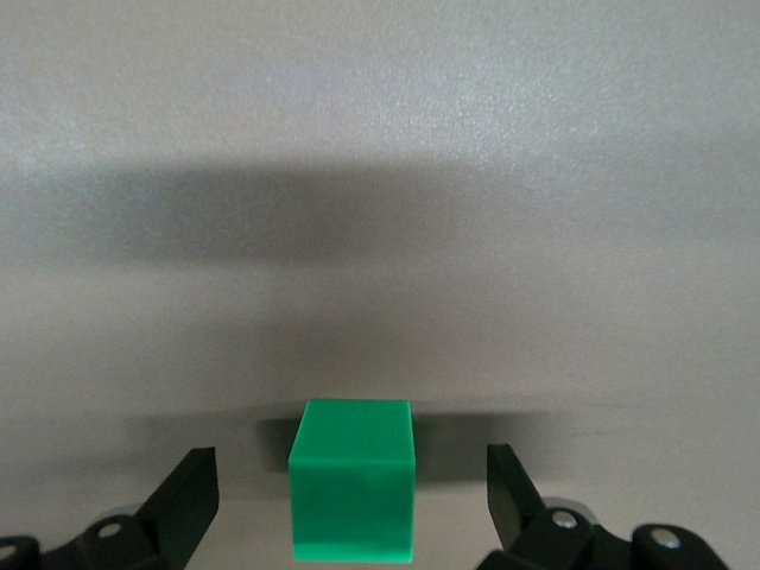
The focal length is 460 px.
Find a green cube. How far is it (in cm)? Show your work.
Location: (352, 462)
Endpoints: (290, 481), (413, 481)
Size in the image = 413 - 290 = 123 px
True size: about 3.4 cm
Distance = focal length * true size / size in the image = 460 * 3.4 / 123 = 12.7 cm
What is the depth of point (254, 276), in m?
0.144
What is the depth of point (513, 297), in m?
0.145
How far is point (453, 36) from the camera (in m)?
0.126
